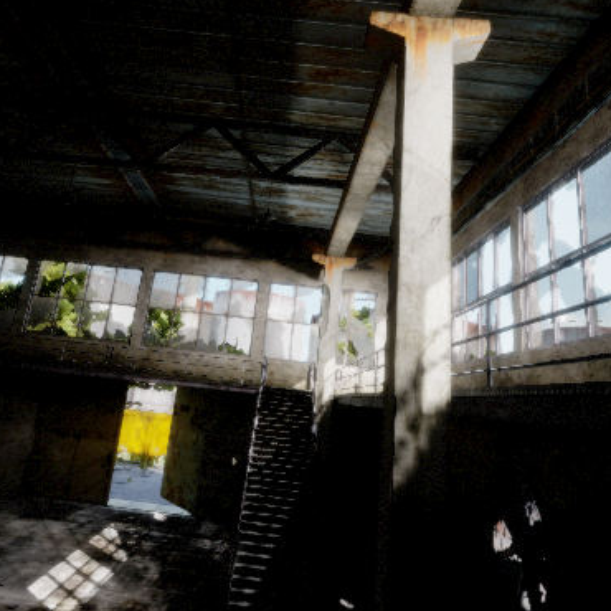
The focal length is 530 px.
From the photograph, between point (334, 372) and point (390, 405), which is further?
point (334, 372)

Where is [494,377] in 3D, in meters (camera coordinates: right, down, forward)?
(3.55, 1.28, 10.56)

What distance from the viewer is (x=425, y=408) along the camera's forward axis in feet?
15.3

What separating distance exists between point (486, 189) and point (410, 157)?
686 centimetres

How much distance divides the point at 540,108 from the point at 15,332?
16952 millimetres

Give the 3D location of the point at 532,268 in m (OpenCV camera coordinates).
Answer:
(4.00, -0.72, 9.66)

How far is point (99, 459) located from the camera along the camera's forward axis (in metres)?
17.5

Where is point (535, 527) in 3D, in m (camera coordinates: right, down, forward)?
(3.35, 3.18, 8.56)

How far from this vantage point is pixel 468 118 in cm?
1036

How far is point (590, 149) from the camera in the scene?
7513mm

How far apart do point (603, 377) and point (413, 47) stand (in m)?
4.76

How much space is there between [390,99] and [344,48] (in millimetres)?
2323

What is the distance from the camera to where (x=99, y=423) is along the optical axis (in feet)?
58.0

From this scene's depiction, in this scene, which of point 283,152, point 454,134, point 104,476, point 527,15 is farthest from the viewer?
point 104,476

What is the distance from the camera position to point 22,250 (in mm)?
18102

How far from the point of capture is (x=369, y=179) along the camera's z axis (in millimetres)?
9565

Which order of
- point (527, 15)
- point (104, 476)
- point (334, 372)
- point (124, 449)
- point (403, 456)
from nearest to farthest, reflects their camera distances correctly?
point (403, 456) < point (527, 15) < point (334, 372) < point (104, 476) < point (124, 449)

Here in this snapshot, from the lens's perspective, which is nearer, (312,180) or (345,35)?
(345,35)

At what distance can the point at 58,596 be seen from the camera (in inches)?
397

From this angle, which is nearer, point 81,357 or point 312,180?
point 312,180

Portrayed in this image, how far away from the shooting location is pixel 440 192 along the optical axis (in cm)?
498

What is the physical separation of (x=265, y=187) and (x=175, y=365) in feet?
22.3

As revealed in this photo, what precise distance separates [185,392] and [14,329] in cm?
629
